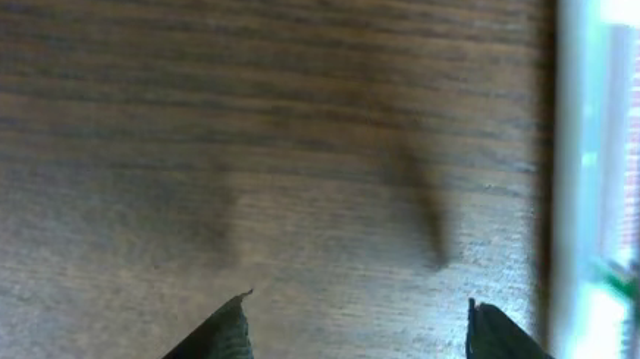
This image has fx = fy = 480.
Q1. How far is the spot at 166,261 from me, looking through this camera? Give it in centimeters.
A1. 11.6 cm

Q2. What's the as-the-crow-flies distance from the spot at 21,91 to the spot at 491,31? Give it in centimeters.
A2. 10.0 cm

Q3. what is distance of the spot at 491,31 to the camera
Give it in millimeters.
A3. 94 mm

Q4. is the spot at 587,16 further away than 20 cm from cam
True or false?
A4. false

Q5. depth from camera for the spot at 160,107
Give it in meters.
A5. 0.104 m

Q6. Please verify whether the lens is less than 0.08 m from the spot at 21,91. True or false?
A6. false

